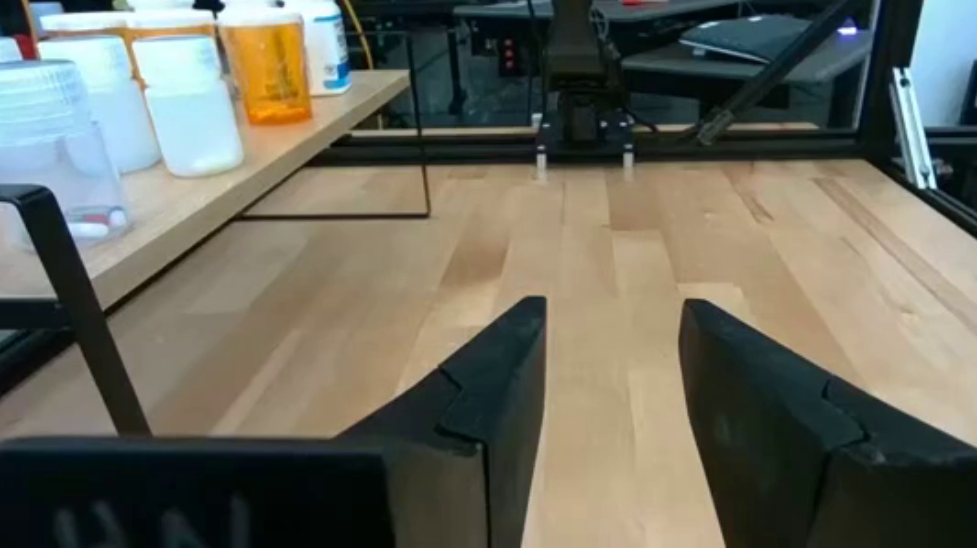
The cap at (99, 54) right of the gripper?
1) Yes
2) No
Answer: 2
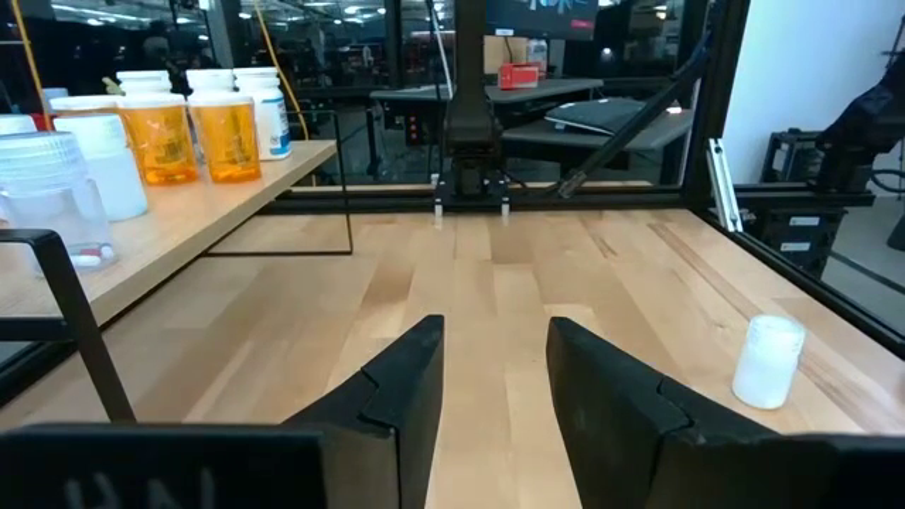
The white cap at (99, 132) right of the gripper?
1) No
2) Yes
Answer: 1
